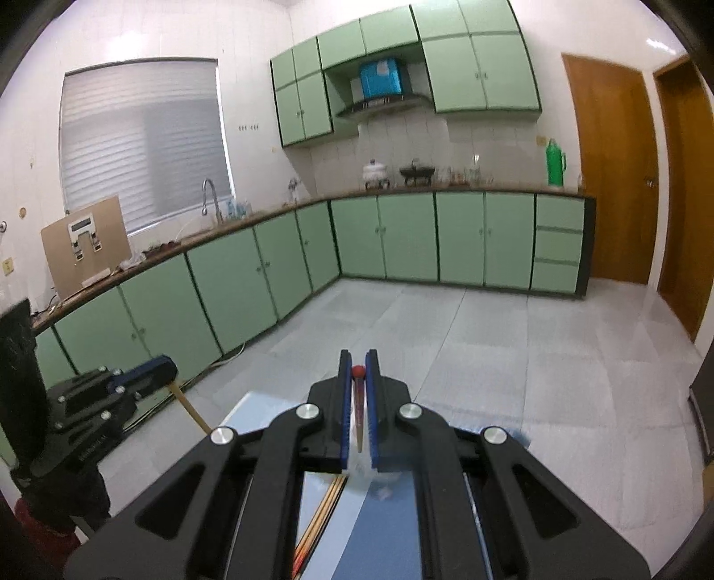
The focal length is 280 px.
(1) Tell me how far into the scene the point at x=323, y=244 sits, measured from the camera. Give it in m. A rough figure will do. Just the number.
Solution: 2.3
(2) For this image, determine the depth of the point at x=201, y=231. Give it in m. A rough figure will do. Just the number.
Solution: 1.8
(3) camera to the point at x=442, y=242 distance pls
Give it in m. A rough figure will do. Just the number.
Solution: 1.9
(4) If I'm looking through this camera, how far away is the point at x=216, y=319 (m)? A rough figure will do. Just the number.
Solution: 1.5
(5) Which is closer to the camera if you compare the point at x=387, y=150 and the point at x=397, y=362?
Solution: point at x=397, y=362
